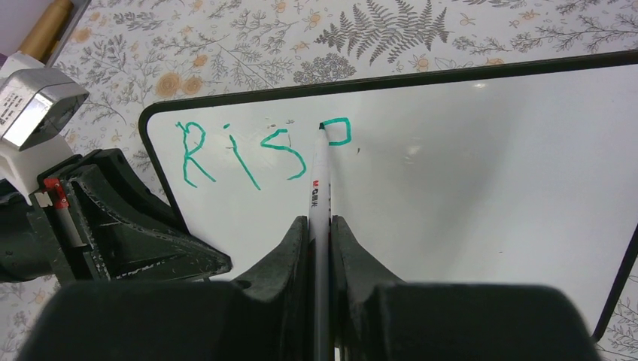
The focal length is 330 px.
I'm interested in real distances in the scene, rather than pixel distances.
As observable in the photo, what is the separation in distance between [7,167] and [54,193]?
0.025 m

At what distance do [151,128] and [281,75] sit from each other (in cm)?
22.5

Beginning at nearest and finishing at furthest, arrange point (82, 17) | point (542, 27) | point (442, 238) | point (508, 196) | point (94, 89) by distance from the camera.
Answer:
1. point (508, 196)
2. point (442, 238)
3. point (542, 27)
4. point (94, 89)
5. point (82, 17)

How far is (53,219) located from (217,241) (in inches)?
3.97

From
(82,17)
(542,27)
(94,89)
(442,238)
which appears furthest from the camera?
(82,17)

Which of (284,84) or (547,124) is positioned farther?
(284,84)

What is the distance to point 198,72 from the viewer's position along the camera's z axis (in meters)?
0.439

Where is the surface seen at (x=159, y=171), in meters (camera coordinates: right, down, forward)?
(-0.113, -0.009, 0.226)

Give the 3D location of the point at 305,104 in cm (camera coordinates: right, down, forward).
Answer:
(-0.9, -4.5, 18.4)

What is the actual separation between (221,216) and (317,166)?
10.6 cm

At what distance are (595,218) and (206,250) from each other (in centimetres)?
25.5

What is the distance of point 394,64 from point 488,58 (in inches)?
3.85

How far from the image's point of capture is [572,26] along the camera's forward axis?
330 millimetres

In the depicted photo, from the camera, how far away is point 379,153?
0.624 feet

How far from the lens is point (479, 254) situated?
21.1cm

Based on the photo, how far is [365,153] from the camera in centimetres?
19.2

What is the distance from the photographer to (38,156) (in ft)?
0.649

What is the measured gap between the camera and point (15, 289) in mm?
407

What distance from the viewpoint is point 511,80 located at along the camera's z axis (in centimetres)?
16.1

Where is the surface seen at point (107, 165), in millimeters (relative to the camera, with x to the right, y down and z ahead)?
(-153, -14, 230)

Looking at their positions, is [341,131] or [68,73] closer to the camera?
[341,131]

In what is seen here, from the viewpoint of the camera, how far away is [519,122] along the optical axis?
0.170 meters

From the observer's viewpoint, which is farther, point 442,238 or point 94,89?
point 94,89
